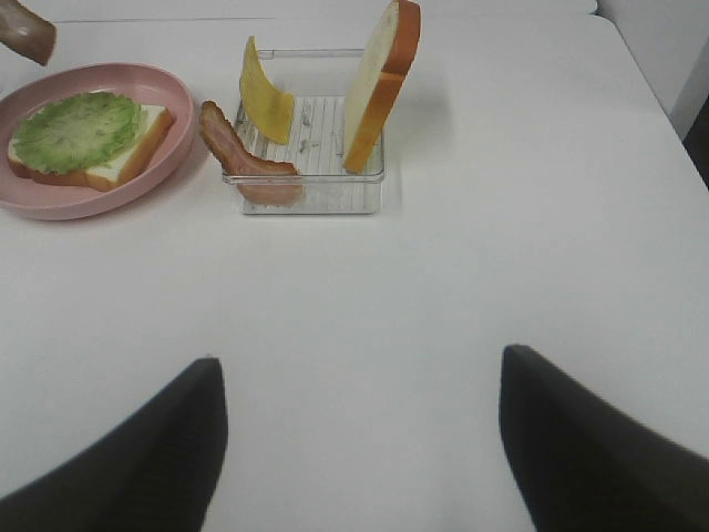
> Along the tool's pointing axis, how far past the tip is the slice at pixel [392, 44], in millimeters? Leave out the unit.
325
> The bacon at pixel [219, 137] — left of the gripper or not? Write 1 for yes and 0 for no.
1
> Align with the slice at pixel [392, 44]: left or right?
right
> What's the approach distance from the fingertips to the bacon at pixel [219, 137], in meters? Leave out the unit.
0.338
